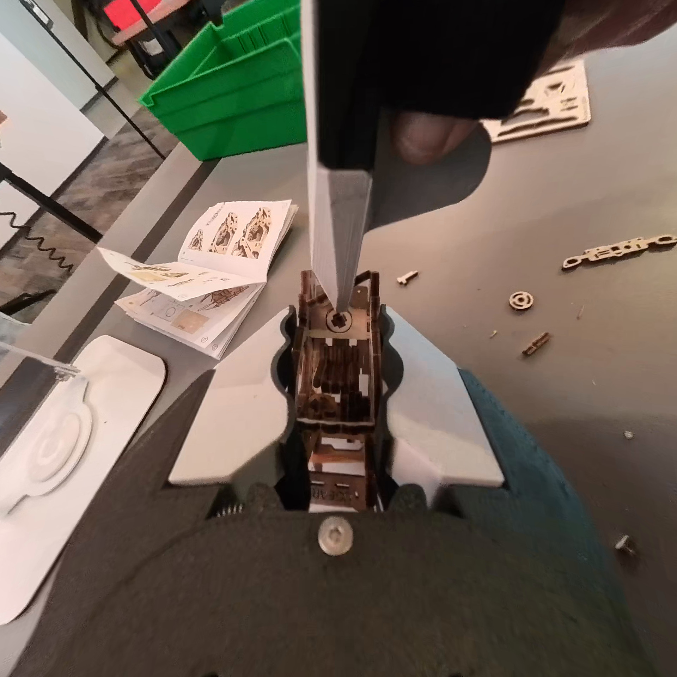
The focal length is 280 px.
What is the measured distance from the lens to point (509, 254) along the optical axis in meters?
0.203

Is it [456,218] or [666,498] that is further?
[456,218]

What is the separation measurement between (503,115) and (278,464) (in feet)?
0.335

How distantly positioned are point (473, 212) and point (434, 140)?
0.184m

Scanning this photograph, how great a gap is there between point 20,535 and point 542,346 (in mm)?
439

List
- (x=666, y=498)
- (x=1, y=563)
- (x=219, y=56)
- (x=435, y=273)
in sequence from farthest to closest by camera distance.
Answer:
(x=219, y=56), (x=1, y=563), (x=435, y=273), (x=666, y=498)

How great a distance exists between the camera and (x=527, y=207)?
0.214 meters

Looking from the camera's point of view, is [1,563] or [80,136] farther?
[80,136]

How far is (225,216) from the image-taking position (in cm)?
34.0

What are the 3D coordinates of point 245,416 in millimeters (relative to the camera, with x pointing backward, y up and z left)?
(-76, -21, 25)

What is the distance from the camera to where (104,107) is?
12.683 ft

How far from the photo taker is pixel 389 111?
0.248ft

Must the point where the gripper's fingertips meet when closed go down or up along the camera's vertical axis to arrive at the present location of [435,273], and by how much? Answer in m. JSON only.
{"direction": "up", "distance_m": 0.034}

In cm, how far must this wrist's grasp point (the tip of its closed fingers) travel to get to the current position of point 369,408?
5.5

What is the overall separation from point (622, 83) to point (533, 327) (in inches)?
9.38

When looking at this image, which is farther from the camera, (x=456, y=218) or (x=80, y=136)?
(x=80, y=136)

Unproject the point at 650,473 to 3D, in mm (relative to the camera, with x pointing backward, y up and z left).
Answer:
(-129, -61, -142)

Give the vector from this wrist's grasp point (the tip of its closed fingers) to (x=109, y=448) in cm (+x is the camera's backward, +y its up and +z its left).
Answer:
(-10.6, -11.5, 20.8)

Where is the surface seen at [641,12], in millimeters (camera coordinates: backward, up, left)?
(-72, 83, -77)

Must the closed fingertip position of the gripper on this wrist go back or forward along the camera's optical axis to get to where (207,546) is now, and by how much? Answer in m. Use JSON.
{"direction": "back", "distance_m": 0.104}

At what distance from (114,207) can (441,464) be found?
11.287ft

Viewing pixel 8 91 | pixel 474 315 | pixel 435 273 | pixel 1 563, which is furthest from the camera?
pixel 8 91

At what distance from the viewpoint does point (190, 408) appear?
0.258 ft

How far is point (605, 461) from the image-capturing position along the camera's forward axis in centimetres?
13.7

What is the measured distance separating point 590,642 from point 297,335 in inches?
4.54

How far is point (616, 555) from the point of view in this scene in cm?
12.2

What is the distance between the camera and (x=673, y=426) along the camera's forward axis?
133 mm
